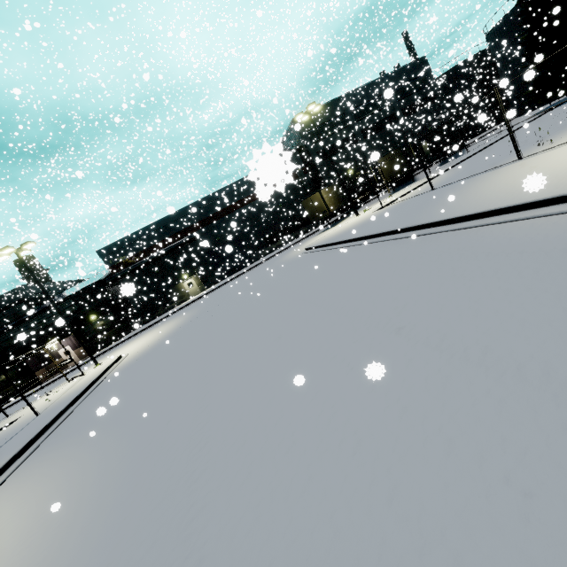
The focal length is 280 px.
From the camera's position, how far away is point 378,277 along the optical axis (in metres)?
7.79

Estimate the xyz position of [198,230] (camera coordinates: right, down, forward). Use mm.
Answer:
(-11601, -7153, 38469)

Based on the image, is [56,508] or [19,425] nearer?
[56,508]

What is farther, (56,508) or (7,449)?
(7,449)

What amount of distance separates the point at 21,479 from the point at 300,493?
8.99 metres

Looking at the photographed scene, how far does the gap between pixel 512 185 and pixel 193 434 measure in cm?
1067

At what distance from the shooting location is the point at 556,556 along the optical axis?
5.40 feet

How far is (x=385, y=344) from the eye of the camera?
461 cm

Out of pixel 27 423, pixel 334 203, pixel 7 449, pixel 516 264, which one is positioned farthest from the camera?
pixel 334 203

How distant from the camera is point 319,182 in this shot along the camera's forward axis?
43.5 meters

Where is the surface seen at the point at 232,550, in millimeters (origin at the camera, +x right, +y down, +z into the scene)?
(-483, 2532, 2688)

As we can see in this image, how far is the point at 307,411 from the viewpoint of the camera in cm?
401

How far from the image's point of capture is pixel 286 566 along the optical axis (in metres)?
2.32

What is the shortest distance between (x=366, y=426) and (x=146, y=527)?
302cm

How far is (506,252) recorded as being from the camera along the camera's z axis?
5.41m

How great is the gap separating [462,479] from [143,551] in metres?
3.50

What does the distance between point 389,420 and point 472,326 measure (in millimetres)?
1849

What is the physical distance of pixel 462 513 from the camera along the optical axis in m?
2.06

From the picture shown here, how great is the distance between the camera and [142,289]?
37188mm

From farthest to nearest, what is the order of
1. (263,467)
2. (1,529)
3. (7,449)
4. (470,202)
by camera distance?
(7,449) → (470,202) → (1,529) → (263,467)

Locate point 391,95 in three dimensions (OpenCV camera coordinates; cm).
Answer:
(129, -225, 339)

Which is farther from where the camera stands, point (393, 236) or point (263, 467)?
point (393, 236)

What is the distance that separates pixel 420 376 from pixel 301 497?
1947 millimetres
